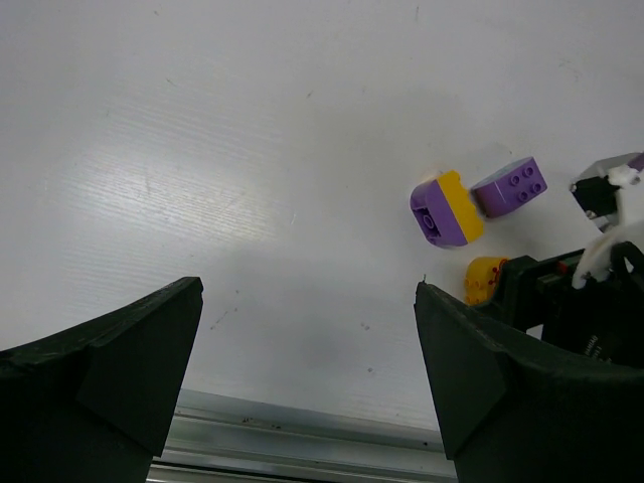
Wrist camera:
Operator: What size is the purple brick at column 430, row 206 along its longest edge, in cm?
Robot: 5.9 cm
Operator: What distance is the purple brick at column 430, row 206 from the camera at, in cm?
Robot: 33.5 cm
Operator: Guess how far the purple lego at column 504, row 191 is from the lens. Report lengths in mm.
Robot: 344 mm
